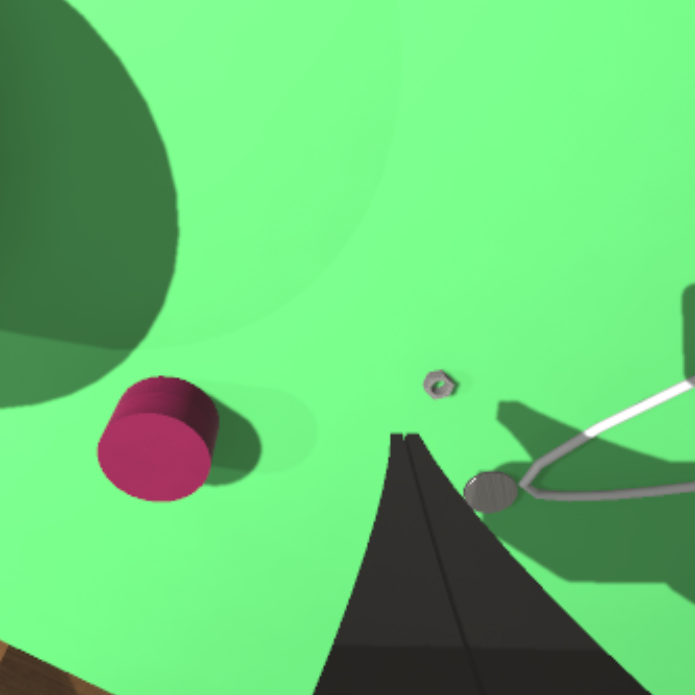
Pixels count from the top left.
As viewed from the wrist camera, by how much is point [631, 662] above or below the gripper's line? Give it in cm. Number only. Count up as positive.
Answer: -19.4
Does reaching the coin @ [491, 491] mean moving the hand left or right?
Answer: right
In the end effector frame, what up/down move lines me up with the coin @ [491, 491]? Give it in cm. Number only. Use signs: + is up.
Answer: -7.9
